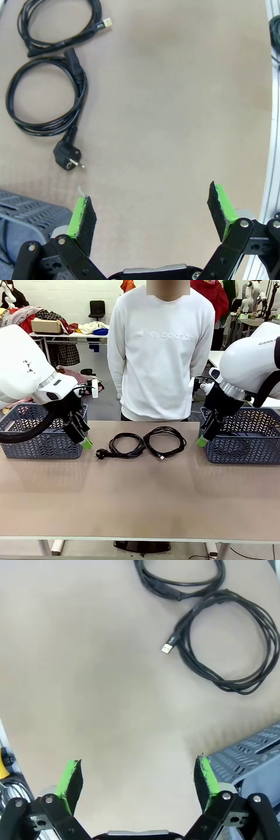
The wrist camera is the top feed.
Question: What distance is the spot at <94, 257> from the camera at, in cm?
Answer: 31.5

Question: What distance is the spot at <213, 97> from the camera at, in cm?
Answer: 32.6

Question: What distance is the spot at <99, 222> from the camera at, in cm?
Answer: 31.9

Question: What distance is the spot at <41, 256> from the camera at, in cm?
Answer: 8.6

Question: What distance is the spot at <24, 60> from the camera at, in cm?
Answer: 34.4

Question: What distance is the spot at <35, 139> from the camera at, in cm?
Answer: 33.3

